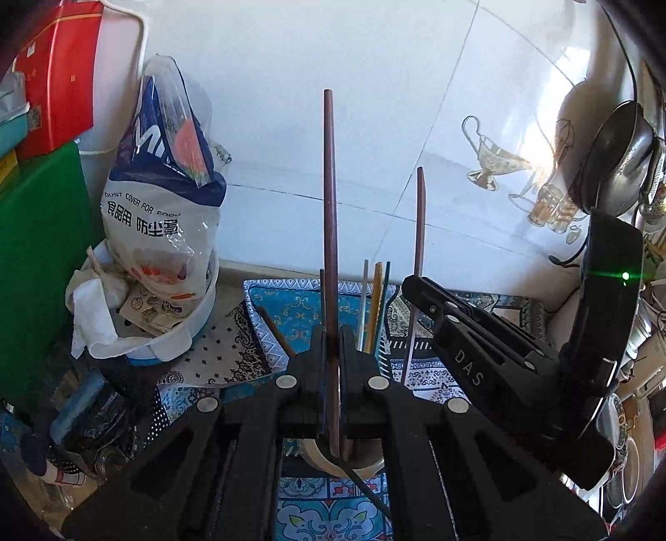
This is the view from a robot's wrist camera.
Depth to point (299,102), please. ~21.7 cm.
Of point (549,209) and point (440,414), which has the smaller depth? Point (440,414).
So how far is point (460,111) from point (549,209)? ~24.0 cm.
Please tell me whether point (273,299) or point (244,360) is farther from the camera. Point (273,299).
need distance point (440,414) to point (299,102) ~26.9 cm.
What's the as-the-crow-flies distance from point (262,401) to point (244,360)? ~26.2 cm.
how far away is point (262,401) from the camera in this shot ~6.9 cm.
